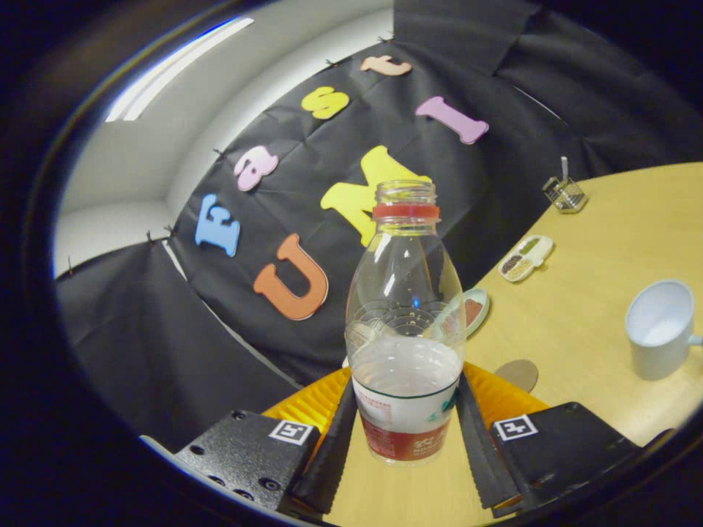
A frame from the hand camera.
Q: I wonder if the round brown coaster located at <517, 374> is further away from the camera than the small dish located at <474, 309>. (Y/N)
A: N
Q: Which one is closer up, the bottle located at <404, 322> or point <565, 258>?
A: The bottle located at <404, 322>, it seems.
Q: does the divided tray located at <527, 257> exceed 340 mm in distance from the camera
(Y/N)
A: Y
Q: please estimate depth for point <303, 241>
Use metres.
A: About 0.903 m.
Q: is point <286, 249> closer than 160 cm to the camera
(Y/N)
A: Y
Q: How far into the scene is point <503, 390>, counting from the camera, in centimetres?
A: Close to 8.1 cm.
